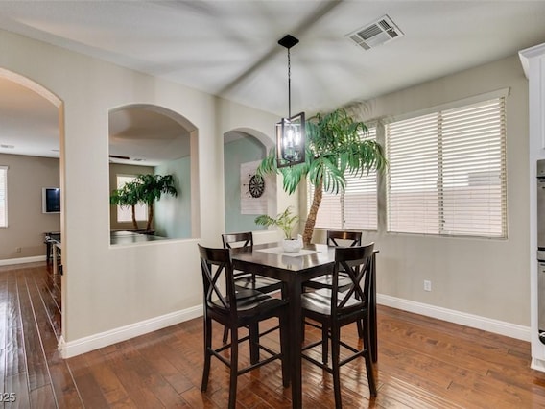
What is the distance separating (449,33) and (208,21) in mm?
1979

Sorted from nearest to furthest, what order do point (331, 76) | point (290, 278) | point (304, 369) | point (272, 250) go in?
point (290, 278) < point (304, 369) < point (272, 250) < point (331, 76)

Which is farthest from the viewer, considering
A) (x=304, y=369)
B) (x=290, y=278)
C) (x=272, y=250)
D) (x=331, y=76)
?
(x=331, y=76)

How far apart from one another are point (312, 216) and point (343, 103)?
1.68m

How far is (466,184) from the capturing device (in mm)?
3085

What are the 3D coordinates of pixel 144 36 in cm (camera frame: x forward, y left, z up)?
(238, 107, 140)

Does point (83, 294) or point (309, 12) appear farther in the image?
point (83, 294)

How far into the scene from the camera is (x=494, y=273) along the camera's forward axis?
114 inches

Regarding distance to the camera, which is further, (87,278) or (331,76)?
(331,76)

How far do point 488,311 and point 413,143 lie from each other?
1.96 metres

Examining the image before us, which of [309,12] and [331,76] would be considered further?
[331,76]

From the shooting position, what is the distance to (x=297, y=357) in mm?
1745

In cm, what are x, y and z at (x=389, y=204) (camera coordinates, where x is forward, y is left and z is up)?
(367, -148, 1)

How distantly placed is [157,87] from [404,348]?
3.57 metres

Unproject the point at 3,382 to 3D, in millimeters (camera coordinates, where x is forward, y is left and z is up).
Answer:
(2085, 1985, -1311)

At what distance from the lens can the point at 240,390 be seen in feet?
6.53

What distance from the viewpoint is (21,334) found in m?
2.92

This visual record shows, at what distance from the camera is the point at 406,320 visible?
3219mm

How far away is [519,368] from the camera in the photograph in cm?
225

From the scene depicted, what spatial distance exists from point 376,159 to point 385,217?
29.5 inches

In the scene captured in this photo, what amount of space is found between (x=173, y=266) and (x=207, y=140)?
1.56m

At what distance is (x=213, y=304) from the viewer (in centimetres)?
199

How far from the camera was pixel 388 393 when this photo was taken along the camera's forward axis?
77.3 inches
